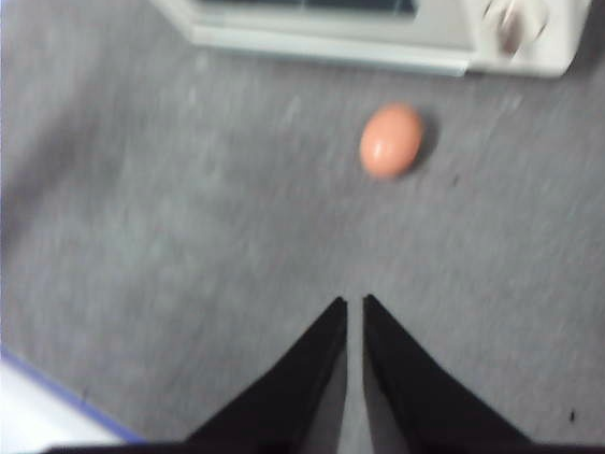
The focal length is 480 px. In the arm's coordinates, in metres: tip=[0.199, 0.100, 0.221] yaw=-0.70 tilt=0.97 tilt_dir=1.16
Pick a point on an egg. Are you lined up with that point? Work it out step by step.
Egg: at (392, 133)
Where the gripper would land if it went straight down: (482, 412)
Offset right in the picture ≈ -0.033 m
Offset up in the picture ≈ 0.180 m
Picture right, in the arm's axes = (cos(yaw), sin(yaw)) = (cos(-0.70), sin(-0.70)) = (0.765, -0.644)
Picture up, in the arm's axes = (-sin(yaw), cos(yaw)) = (0.644, 0.765)
Move = offset right × picture right + offset up × picture up = -0.033 × (0.765, -0.644) + 0.180 × (0.644, 0.765) = (0.091, 0.159) m
New position = tip + move = (0.199, 0.100) + (0.091, 0.159) = (0.290, 0.259) m
Length of the move = √(0.091² + 0.159²) = 0.183 m
Lined up (within 0.02 m)? 0.183 ≥ 0.02, so no
